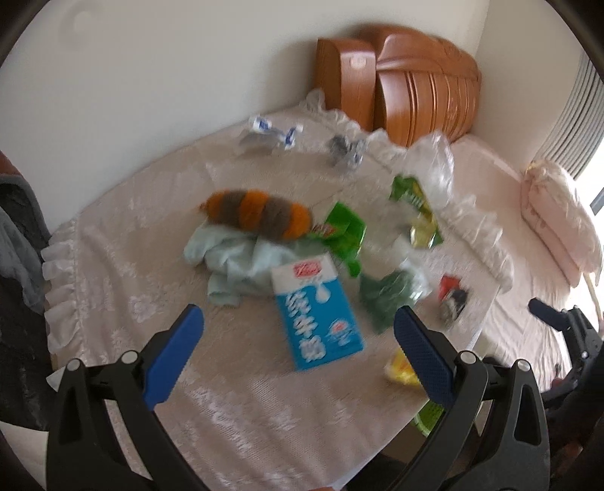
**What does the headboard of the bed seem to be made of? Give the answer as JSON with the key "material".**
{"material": "wood"}

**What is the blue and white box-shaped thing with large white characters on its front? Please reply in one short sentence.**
It is a drink carton.

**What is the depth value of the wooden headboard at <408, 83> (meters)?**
0.524 m

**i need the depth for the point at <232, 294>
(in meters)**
0.251 m

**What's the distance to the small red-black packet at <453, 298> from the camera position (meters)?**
0.230 m

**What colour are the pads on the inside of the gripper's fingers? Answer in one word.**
Blue

